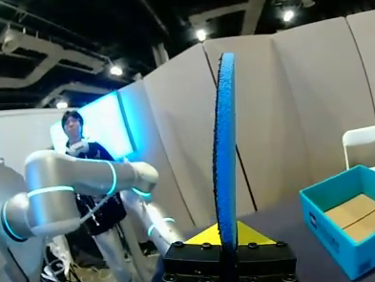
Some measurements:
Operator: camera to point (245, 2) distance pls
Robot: Roughly 12.5 ft.
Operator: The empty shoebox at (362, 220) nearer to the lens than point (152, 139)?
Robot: Yes.
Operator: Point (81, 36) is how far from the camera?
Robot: Roughly 11.2 ft.
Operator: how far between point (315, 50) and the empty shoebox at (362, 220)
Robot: Roughly 5.4 ft.
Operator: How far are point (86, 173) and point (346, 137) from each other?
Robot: Roughly 6.4 ft.
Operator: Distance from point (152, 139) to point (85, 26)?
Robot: Roughly 10.0 ft.
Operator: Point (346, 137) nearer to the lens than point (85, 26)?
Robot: Yes.
